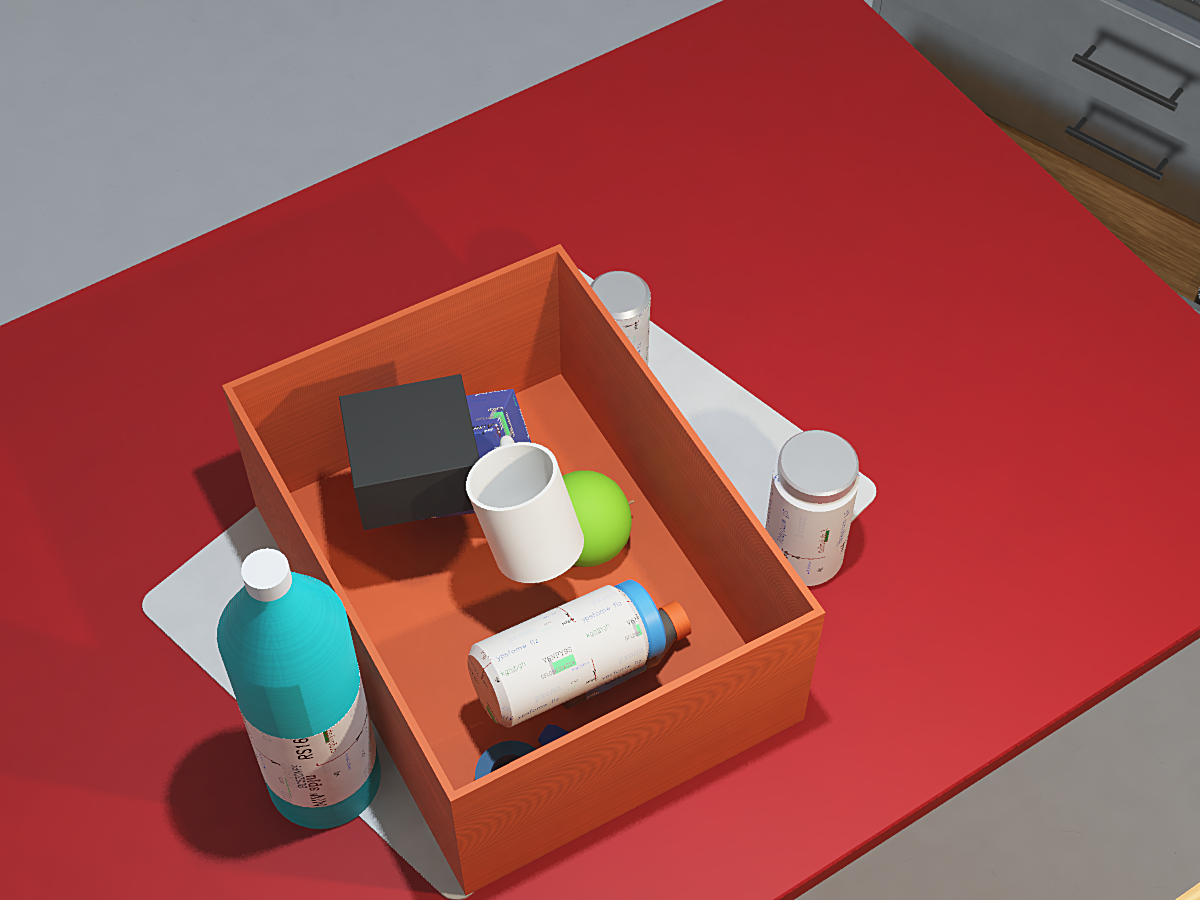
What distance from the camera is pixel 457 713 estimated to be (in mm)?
1458

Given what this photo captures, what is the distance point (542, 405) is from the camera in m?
1.63

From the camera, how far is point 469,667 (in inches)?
54.45

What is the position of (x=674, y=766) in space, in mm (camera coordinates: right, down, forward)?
(56, 240, 1393)

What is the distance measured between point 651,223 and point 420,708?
55.3cm

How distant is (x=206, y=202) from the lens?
114.95 inches

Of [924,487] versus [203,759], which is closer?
[203,759]

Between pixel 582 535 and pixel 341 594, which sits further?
pixel 582 535

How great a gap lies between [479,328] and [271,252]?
303 mm

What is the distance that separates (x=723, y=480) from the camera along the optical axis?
138.4 centimetres

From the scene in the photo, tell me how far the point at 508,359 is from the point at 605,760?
0.42 metres

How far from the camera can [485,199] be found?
1779 millimetres

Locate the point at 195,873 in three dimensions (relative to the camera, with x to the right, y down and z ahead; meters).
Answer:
(-0.305, 0.320, 1.387)

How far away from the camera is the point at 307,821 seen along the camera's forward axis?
1395 millimetres

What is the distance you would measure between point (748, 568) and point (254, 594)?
0.41m

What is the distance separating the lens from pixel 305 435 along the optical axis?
1527 mm

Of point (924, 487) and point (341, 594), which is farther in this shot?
point (924, 487)
